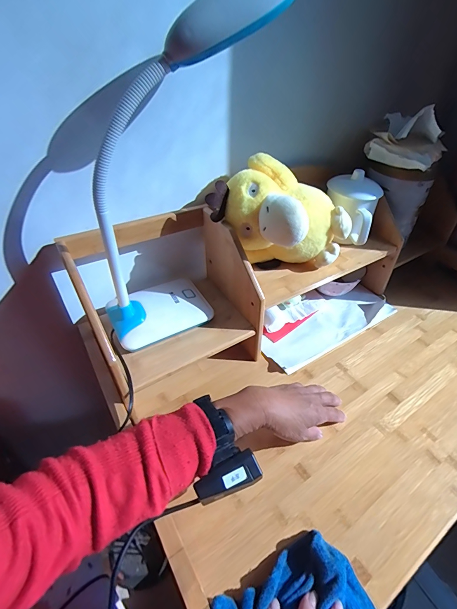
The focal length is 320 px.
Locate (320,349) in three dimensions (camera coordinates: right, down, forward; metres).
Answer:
(0.169, 0.080, 0.567)

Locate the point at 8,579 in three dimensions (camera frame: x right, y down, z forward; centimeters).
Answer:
(-15.3, 19.2, 24.2)

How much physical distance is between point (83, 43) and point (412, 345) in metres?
0.656

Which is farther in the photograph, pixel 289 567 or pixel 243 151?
pixel 243 151

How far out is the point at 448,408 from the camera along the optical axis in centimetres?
48.4

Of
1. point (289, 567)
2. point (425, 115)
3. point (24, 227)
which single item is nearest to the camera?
point (289, 567)

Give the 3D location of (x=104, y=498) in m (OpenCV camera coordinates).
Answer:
(-0.111, 0.176, 0.305)

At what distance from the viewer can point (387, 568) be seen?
34.7 cm

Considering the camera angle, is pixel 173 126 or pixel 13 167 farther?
pixel 173 126

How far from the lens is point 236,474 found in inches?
13.52

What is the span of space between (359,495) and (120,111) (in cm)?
51.2

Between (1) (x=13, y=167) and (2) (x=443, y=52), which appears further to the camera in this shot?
(2) (x=443, y=52)

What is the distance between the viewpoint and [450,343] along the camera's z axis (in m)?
0.581

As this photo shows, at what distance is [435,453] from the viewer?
43.5 cm

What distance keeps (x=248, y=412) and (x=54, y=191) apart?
0.366m

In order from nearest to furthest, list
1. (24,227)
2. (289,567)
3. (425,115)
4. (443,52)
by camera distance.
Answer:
(289,567), (24,227), (425,115), (443,52)

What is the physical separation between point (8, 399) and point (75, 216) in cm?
32.7

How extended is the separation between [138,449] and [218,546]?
5.99 inches

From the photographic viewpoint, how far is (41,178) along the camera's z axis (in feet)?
1.299

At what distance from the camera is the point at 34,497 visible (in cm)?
28.0

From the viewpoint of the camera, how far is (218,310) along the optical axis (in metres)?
0.524

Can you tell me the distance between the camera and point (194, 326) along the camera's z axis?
0.489 metres

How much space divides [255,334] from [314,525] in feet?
0.824
